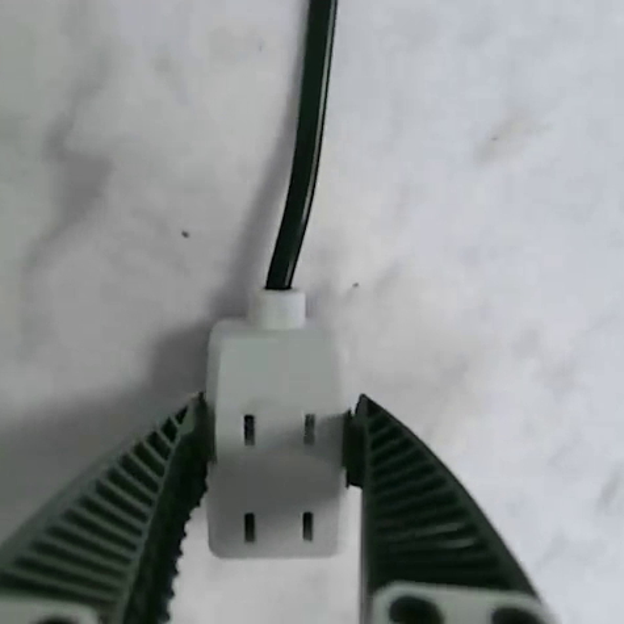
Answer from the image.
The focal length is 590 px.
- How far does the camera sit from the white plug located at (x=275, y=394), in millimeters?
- It's roughly 112mm from the lens.
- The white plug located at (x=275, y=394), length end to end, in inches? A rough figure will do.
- close to 2in
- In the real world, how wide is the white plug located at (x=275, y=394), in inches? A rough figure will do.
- I'd put it at 1in.
